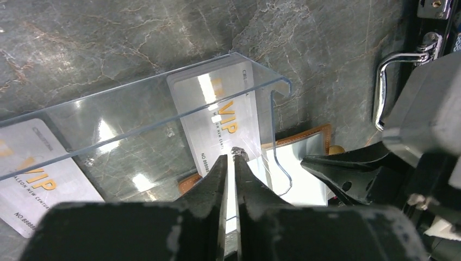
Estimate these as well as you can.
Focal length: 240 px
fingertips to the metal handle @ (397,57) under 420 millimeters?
Yep
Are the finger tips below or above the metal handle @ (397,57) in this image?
Below
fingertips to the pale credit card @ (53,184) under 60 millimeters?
Nope
